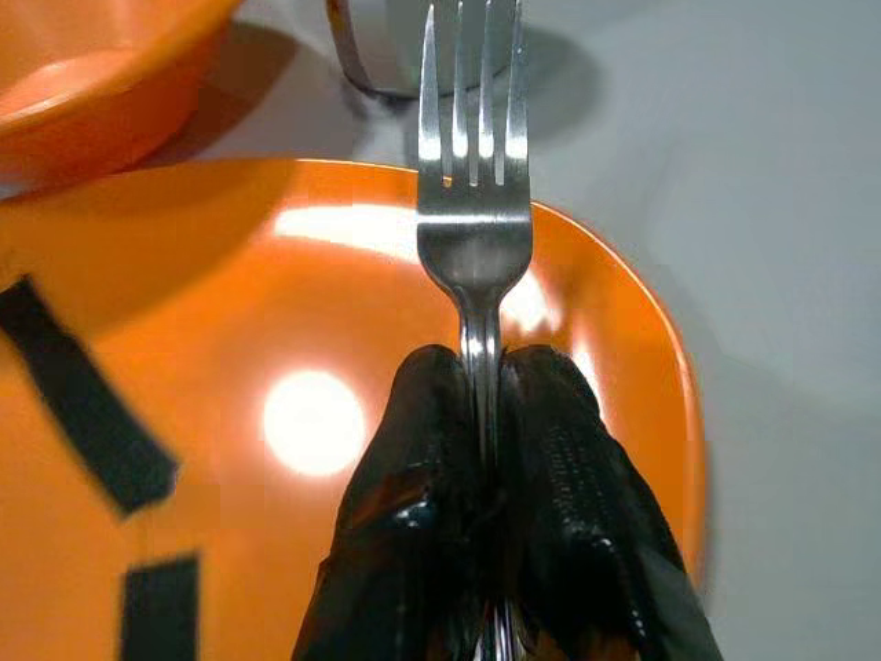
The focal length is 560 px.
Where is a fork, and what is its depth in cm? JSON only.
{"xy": [475, 221], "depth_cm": 11.6}
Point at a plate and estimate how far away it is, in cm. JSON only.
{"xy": [245, 302], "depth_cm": 16.6}
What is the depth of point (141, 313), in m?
0.17
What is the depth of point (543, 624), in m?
0.06
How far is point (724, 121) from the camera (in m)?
0.20
